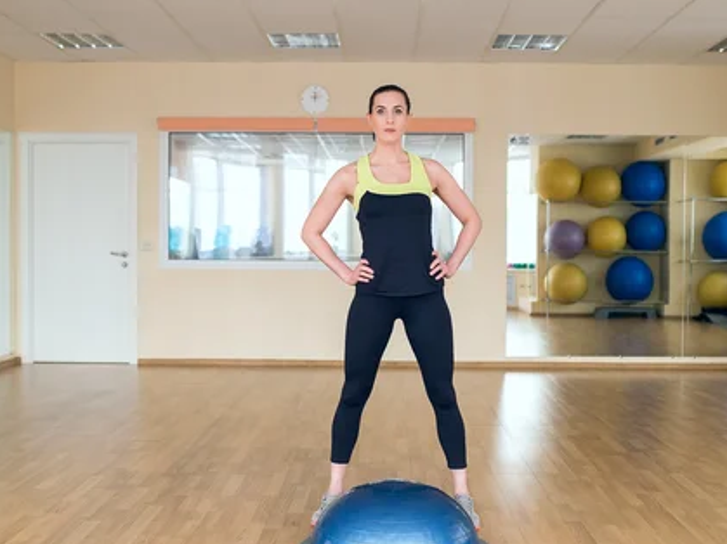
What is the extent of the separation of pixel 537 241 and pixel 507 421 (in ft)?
14.6

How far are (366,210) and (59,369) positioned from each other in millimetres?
5127

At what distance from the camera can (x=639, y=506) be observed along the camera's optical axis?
3443 mm

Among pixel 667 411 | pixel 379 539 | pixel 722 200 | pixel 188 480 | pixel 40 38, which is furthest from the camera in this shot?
pixel 722 200

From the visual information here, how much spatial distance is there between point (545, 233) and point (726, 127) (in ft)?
7.31

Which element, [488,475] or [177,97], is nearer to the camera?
[488,475]

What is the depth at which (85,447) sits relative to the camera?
447 cm

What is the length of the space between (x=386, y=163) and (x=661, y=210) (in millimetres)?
6515

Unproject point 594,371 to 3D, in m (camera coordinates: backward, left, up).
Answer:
(-7.50, -1.91, -0.82)

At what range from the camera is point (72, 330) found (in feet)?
25.5

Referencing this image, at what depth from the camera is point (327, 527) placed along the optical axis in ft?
9.09

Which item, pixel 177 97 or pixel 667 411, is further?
pixel 177 97

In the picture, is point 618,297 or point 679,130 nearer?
point 679,130

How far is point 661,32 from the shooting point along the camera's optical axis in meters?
6.54

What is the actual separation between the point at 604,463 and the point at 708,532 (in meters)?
1.05

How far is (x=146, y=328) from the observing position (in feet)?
25.4

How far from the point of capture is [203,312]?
7711 millimetres

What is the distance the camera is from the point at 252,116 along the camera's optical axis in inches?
301

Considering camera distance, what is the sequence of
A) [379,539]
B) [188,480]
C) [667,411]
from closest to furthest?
1. [379,539]
2. [188,480]
3. [667,411]

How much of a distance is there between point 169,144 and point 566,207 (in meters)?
4.10

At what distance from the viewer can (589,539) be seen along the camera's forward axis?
3.04 m

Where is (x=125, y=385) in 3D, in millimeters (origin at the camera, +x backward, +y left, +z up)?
(-6567, 1703, -815)

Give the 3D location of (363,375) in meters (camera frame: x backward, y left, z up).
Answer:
(-2.97, 0.00, -0.34)
